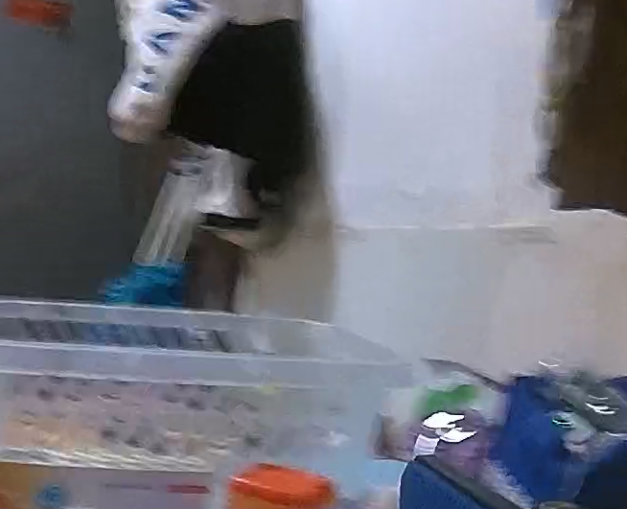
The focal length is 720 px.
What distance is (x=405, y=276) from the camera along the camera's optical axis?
1337 mm

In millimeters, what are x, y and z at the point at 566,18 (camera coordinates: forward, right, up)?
(688, 272, 244)

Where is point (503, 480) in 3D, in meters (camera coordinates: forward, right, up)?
(0.892, 0.261, -0.291)

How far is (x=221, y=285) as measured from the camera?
74.71 inches

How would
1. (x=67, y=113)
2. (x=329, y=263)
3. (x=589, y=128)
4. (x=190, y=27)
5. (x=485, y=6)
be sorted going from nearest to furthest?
(x=589, y=128), (x=485, y=6), (x=190, y=27), (x=329, y=263), (x=67, y=113)

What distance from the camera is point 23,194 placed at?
260.5cm

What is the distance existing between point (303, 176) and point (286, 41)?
326mm

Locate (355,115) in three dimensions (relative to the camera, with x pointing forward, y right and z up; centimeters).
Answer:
(148.7, 9.3, 29.0)

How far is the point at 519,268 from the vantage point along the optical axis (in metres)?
1.095

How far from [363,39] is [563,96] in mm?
846

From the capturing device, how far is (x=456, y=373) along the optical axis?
119.8 centimetres

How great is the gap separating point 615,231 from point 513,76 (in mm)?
318

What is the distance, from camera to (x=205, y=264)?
1.973 meters

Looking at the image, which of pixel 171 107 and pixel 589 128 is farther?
pixel 171 107

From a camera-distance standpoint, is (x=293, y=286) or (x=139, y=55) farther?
(x=293, y=286)

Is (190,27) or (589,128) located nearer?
(589,128)

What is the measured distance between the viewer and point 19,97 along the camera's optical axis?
8.422 feet

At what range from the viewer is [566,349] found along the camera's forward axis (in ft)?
3.290

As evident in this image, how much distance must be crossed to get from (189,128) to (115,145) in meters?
1.472

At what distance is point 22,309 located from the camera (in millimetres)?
492

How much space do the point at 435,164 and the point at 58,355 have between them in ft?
3.360

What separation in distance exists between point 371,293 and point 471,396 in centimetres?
34.6

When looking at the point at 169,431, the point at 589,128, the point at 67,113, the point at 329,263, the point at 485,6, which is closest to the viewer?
the point at 169,431
